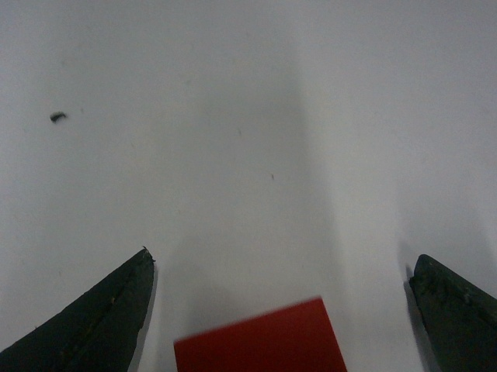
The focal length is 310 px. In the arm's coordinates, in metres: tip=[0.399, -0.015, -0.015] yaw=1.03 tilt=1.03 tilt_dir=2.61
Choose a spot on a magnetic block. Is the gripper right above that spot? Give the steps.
Magnetic block: at (260, 342)
Going straight down, the gripper lands at: (281, 268)
Error right in the image ~ -0.006 m
Error up in the image ~ -0.025 m
Image right, in the arm's axes = (cos(yaw), sin(yaw)) = (cos(1.03), sin(1.03)) = (0.515, 0.857)
Image up, in the arm's axes = (-sin(yaw), cos(yaw)) = (-0.857, 0.515)
Move = error right * image right + error up * image up = -0.006 * (0.515, 0.857) + (-0.025) * (-0.857, 0.515) = (0.018, -0.018) m
New position = tip + move = (0.399, -0.015) + (0.018, -0.018) = (0.417, -0.033) m
Length of the move = sqrt(0.018**2 + (-0.018)**2) = 0.025 m
Lined up (within 0.02 m)? 0.025 >= 0.02, so no
